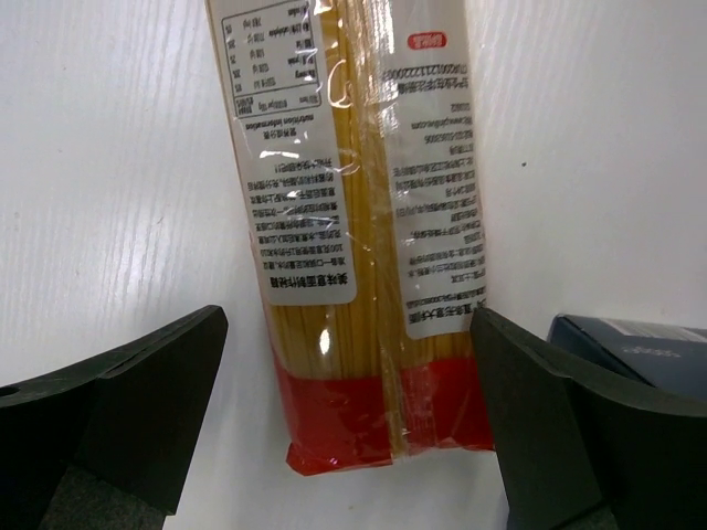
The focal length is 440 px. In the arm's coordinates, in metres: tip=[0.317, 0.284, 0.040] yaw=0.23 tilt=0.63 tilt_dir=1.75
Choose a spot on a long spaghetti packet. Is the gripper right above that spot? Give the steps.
Long spaghetti packet: pixel (354, 221)
Going straight down, the gripper lands at: (346, 317)
Offset right in the image ≈ 0.003 m
Offset up in the image ≈ 0.033 m
Image right, in the arm's axes = (cos(yaw), sin(yaw)) = (cos(0.23), sin(0.23)) = (0.974, 0.228)
Image up, in the arm's axes = (-sin(yaw), cos(yaw)) = (-0.228, 0.974)
Move = offset right * image right + offset up * image up = 0.003 * (0.974, 0.228) + 0.033 * (-0.228, 0.974) = (-0.005, 0.033) m
Target = tip + move = (0.317, 0.284) + (-0.005, 0.033) = (0.312, 0.317) m
Distance to move = sqrt((-0.005)^2 + 0.033^2) = 0.033 m
Lined up (within 0.02 m)? 0.033 >= 0.02, so no
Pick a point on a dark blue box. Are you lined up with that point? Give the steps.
Dark blue box: pixel (642, 347)
Going straight down, the gripper lands at: (346, 317)
Offset right in the image ≈ 0.103 m
Offset up in the image ≈ -0.011 m
Image right, in the arm's axes = (cos(yaw), sin(yaw)) = (cos(0.23), sin(0.23)) = (0.974, 0.228)
Image up, in the arm's axes = (-sin(yaw), cos(yaw)) = (-0.228, 0.974)
Move = offset right * image right + offset up * image up = 0.103 * (0.974, 0.228) + (-0.011) * (-0.228, 0.974) = (0.103, 0.013) m
Target = tip + move = (0.317, 0.284) + (0.103, 0.013) = (0.420, 0.297) m
Distance to move = sqrt(0.103^2 + 0.013^2) = 0.104 m
Lined up (within 0.02 m)? 0.104 >= 0.02, so no
